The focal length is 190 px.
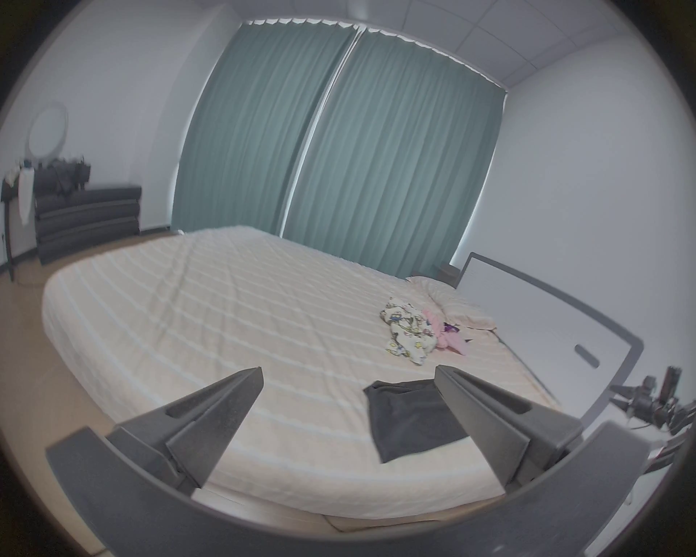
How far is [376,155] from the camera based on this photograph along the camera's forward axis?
1.555 meters

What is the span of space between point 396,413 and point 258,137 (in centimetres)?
227.8

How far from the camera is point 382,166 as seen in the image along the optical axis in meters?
1.590

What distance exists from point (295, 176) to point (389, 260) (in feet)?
4.108

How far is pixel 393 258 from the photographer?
189.2 centimetres

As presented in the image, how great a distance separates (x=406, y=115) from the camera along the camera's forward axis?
4.606ft

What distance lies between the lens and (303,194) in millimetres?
1699

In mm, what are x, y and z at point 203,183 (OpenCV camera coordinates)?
(-1597, -1062, 1632)

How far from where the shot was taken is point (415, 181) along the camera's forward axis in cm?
162.4

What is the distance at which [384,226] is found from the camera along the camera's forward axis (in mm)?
1783

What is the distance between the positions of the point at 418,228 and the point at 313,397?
70.85 inches

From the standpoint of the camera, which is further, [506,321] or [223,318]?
[506,321]

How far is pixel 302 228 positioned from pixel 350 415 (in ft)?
5.686

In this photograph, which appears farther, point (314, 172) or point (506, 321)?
point (314, 172)

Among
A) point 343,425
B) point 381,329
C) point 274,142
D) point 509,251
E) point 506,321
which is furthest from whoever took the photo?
point 274,142

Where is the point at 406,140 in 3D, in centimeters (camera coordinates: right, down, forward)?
(55.8, -130.8, 149.3)

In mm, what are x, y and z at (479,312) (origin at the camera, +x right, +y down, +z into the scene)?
(857, 215, 1058)

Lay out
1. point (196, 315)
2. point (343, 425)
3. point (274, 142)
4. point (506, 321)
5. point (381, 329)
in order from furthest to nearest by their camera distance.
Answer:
1. point (274, 142)
2. point (506, 321)
3. point (381, 329)
4. point (196, 315)
5. point (343, 425)

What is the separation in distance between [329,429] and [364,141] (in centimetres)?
199.6

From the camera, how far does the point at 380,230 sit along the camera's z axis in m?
1.799

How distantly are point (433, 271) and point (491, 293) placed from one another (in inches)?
32.17

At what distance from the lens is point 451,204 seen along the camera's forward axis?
1.681m

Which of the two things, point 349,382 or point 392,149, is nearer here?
point 349,382
